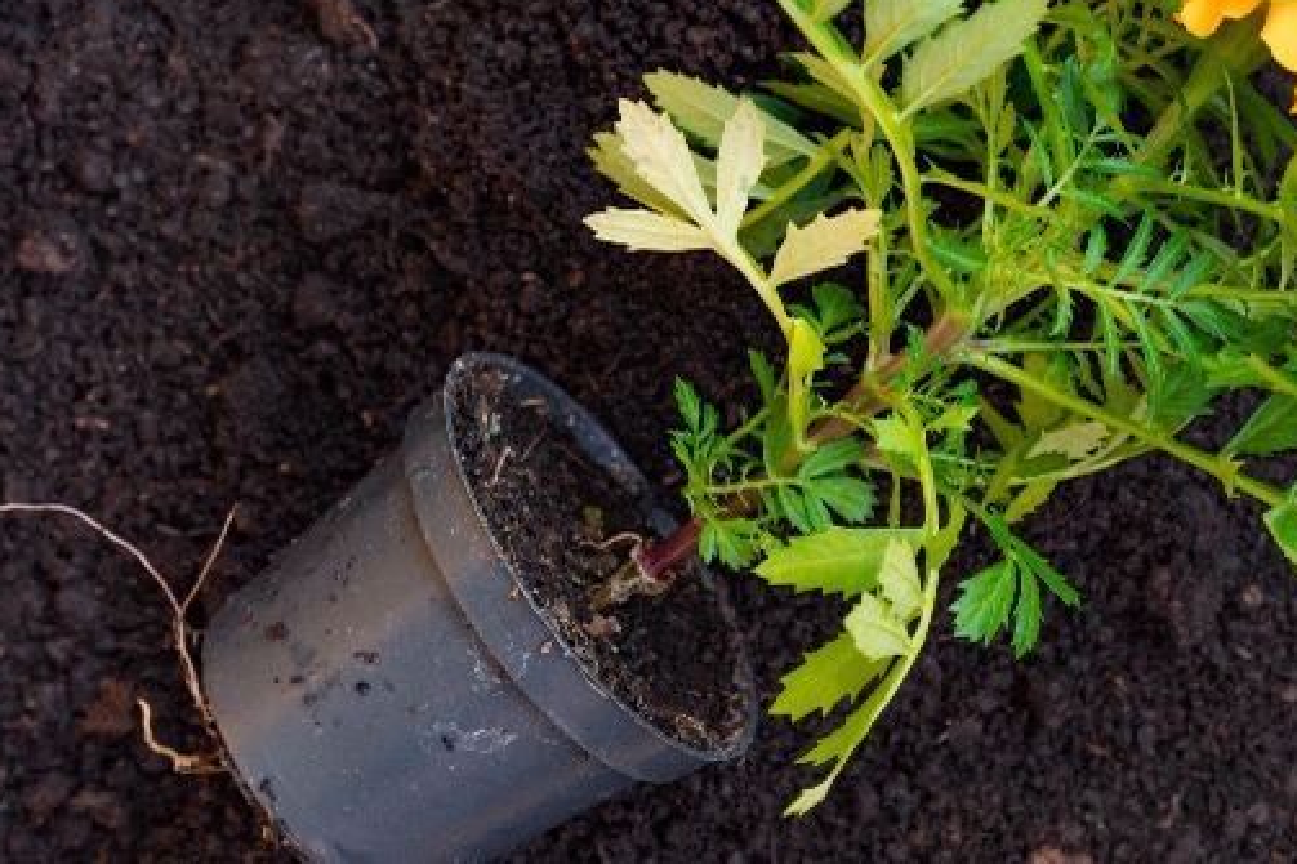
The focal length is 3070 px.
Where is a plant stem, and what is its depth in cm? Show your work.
Location: (818, 434)
Edge pixels: (596, 599), (968, 318)
Size in the image = sqrt((968 - 596)^2 + (599 - 318)^2) = 466 px
Real size: about 10.4 cm
Distance = focal length * real size / size in the image = 3070 * 10.4 / 466 = 68.5 cm
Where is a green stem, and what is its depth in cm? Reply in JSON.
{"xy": [1187, 457], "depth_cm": 62.8}
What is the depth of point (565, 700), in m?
0.696
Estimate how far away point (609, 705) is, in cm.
69.6
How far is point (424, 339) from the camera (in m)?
0.794
